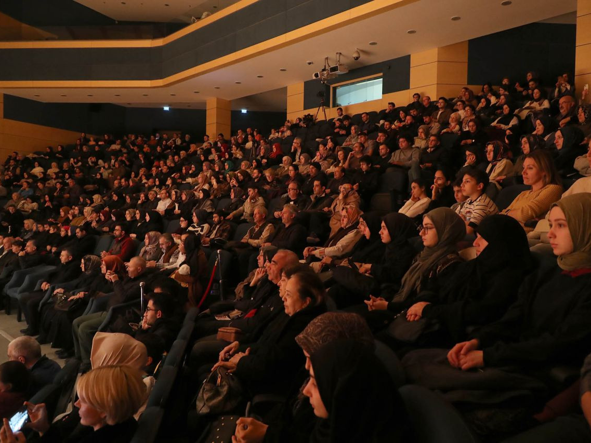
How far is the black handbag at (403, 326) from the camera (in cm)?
185.5
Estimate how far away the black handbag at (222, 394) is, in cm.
182.8
